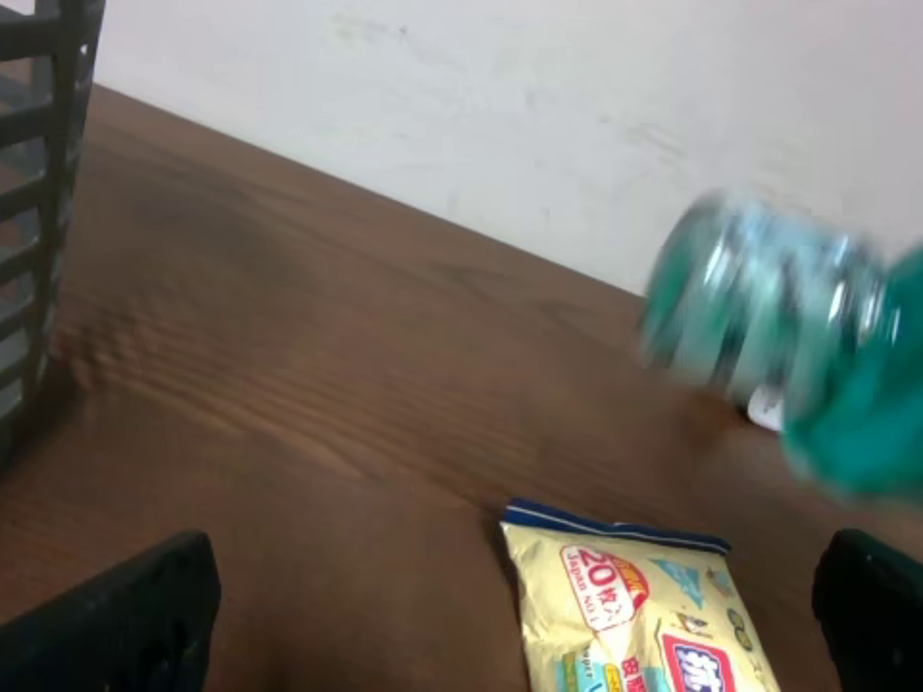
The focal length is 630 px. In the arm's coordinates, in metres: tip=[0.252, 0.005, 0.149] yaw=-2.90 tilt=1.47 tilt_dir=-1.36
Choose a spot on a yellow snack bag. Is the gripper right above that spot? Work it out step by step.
Yellow snack bag: pixel (633, 614)
Where the gripper would land: below the picture
Offset right in the picture ≈ 0.105 m
Offset up in the picture ≈ 0.098 m
Picture right, in the arm's axes = (cos(yaw), sin(yaw)) = (cos(-2.90), sin(-2.90)) = (-0.971, -0.239)
Picture up, in the arm's axes = (-sin(yaw), cos(yaw)) = (0.239, -0.971)
Move = offset right × picture right + offset up × picture up = 0.105 × (-0.971, -0.239) + 0.098 × (0.239, -0.971) = (-0.079, -0.120) m
New position = tip + move = (0.252, 0.005) + (-0.079, -0.120) = (0.173, -0.115) m
Length of the move = √((-0.079)² + (-0.120)²) = 0.144 m
Lined up (within 0.02 m)? 0.144 ≥ 0.02, so no
